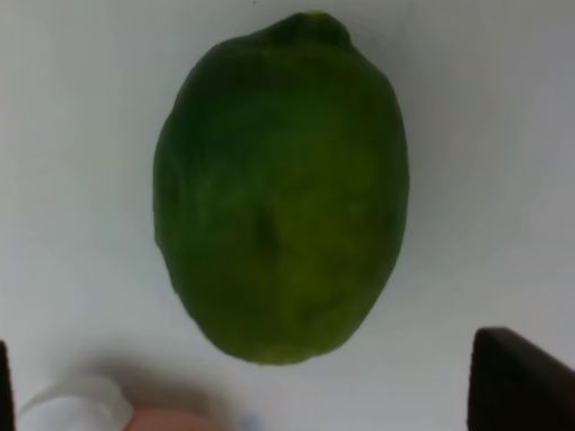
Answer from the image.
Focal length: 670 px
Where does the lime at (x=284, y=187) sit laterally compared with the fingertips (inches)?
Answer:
Right 0.5 in.
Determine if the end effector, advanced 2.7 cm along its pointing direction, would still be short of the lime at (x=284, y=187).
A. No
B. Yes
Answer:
B
